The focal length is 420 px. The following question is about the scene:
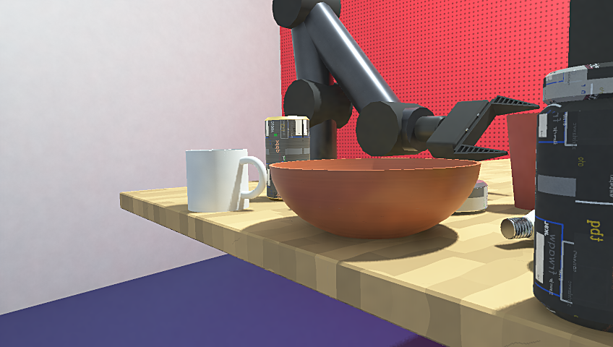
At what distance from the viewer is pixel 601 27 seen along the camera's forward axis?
823 mm

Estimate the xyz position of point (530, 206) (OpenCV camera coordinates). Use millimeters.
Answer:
(264, 39, 497)

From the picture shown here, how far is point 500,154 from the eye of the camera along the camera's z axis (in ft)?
1.911

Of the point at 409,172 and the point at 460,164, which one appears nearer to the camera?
the point at 409,172

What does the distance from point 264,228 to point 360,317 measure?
188.8cm

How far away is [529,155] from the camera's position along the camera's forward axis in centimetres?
48.8

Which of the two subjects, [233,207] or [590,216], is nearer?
[590,216]

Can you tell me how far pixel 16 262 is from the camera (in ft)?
7.645

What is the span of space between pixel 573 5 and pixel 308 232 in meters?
0.833

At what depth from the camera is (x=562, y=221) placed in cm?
19.2

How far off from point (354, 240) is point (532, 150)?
26.3 centimetres

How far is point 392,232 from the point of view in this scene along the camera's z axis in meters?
0.348

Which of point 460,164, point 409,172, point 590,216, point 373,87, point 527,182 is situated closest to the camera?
point 590,216

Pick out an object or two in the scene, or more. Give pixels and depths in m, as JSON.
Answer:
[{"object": "mug", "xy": [221, 179], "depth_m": 0.524}, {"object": "bowl", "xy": [375, 193], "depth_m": 0.314}]

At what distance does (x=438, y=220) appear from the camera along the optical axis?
1.161 ft

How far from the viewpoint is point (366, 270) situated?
0.928ft

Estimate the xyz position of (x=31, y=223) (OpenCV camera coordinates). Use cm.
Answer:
(-155.3, 28.0, 237.8)
